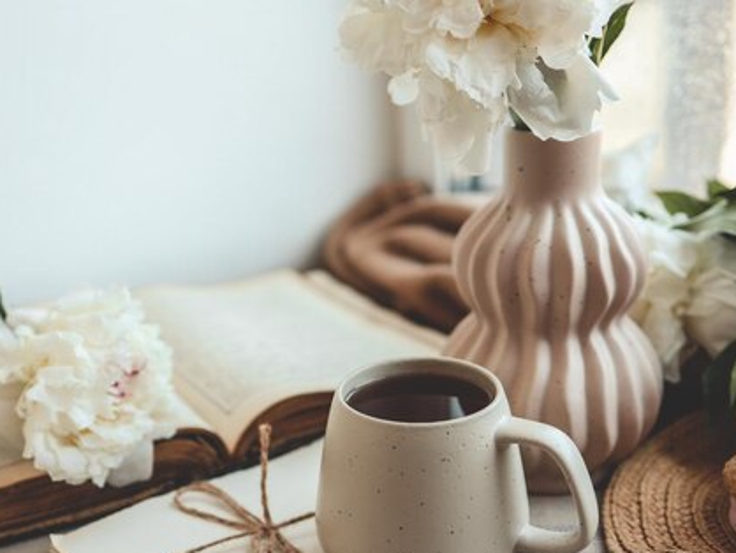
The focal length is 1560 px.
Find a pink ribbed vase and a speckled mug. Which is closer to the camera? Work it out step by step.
Pink ribbed vase: pixel (559, 303), depth ≈ 81.1 cm
Speckled mug: pixel (437, 488), depth ≈ 72.2 cm
Depths: 72.2 < 81.1
Answer: speckled mug
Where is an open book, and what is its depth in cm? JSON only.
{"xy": [215, 388], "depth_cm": 93.0}
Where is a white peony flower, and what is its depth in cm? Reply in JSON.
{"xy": [69, 390], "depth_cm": 81.5}
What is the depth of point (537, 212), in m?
0.81
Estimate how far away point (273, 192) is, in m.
1.16
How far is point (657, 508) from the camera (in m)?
0.80
